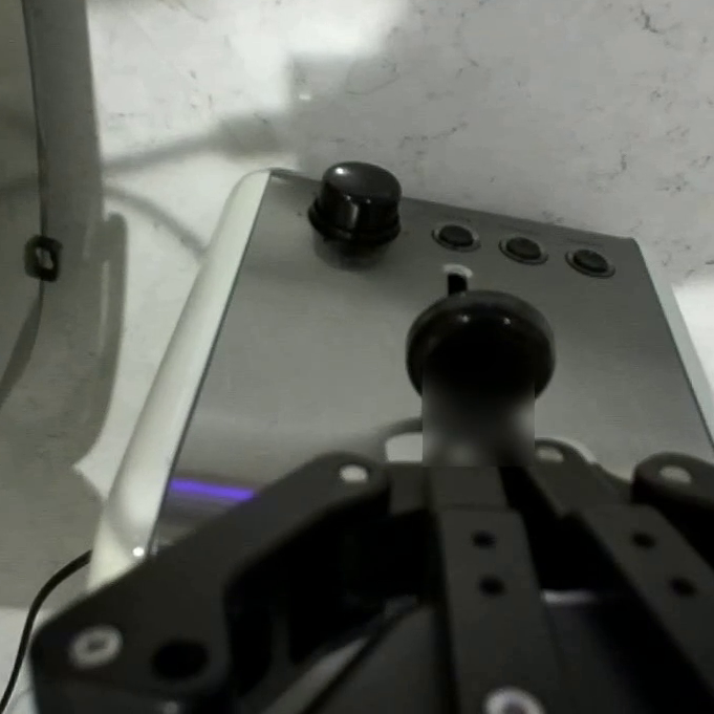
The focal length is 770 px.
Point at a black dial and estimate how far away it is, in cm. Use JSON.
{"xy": [360, 206], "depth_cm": 23.0}
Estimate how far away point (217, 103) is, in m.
0.274
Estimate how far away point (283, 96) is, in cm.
27.1
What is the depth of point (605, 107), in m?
0.265
